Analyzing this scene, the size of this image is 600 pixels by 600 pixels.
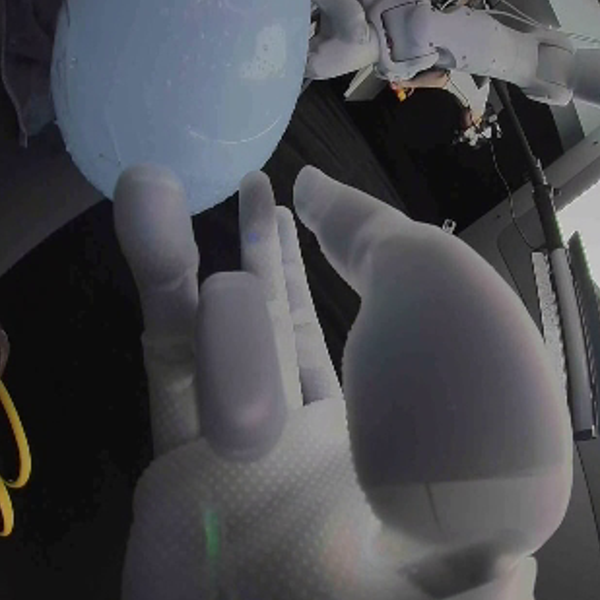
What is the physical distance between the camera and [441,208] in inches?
107.43

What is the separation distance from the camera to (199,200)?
0.516 feet

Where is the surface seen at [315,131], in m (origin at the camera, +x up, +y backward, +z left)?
(1.024, -1.817, -0.090)

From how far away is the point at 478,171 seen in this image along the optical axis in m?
2.280

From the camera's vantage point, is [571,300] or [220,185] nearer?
[220,185]

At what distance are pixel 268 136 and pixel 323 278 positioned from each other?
1.066 meters

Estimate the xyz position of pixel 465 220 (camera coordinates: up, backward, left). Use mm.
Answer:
(762, -2645, -1964)

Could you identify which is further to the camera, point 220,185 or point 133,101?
point 220,185

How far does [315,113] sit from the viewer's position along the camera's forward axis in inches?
77.82

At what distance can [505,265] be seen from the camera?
187.2cm

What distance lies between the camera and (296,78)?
0.135 meters

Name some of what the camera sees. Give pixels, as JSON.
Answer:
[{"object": "pale blue balloon", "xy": [183, 10]}]

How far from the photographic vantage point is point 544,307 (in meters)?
0.408

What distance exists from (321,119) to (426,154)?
132.4cm

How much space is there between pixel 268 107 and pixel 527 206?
2.962 meters

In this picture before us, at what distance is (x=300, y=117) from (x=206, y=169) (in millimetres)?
1872

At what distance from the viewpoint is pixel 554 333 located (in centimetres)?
38.0

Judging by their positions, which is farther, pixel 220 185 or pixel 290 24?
pixel 220 185
